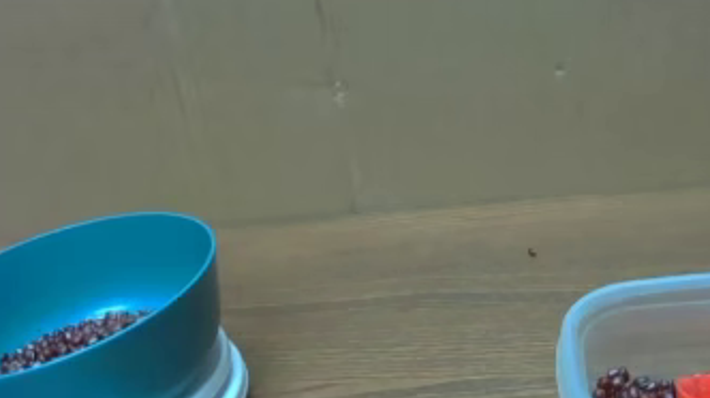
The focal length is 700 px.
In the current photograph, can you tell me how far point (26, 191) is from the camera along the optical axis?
0.73 meters

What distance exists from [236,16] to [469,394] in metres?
0.39

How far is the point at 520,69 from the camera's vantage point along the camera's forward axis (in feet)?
1.88

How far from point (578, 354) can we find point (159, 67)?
483 millimetres

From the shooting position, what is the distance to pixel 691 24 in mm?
529

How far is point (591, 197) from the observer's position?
0.59m

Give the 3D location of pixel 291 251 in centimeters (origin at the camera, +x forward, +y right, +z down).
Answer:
(60.8, -5.3, 4.6)

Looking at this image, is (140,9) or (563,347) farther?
(140,9)

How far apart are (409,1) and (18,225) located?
1.537 feet

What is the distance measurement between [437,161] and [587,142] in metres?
0.13

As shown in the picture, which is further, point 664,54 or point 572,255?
point 664,54

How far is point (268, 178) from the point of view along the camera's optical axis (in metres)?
0.66

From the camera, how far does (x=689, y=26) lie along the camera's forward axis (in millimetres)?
530

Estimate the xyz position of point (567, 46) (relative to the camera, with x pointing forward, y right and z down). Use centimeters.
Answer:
(55.7, 17.3, -12.4)

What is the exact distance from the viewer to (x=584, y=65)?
0.56 meters

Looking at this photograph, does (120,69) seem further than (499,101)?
Yes

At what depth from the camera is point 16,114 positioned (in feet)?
2.28
